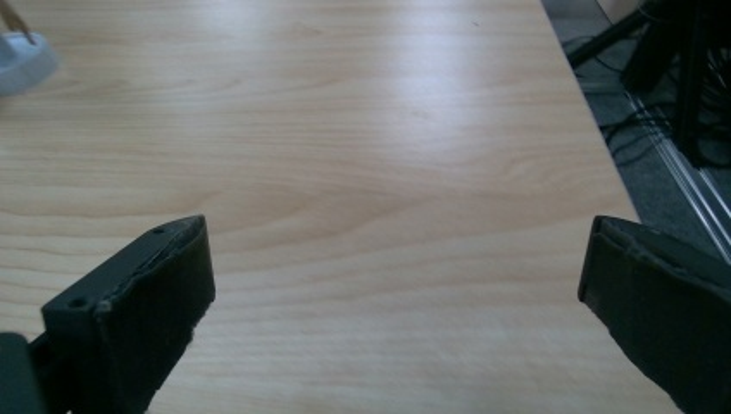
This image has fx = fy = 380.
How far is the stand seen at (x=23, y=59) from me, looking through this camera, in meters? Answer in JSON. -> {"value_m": 0.256}
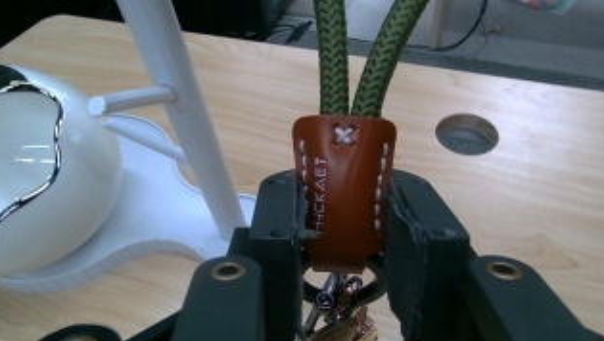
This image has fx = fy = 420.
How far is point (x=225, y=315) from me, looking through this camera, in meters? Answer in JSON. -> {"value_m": 0.060}
